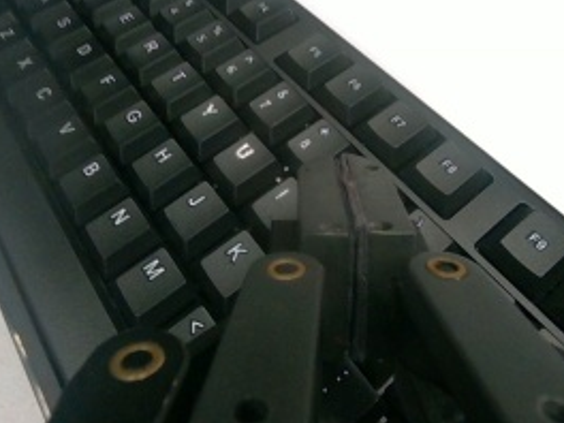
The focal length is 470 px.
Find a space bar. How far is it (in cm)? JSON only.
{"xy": [63, 302], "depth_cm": 11.5}
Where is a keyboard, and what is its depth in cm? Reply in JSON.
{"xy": [137, 88], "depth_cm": 15.4}
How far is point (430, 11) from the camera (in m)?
0.19
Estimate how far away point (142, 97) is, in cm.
15.3
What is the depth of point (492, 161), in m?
0.13
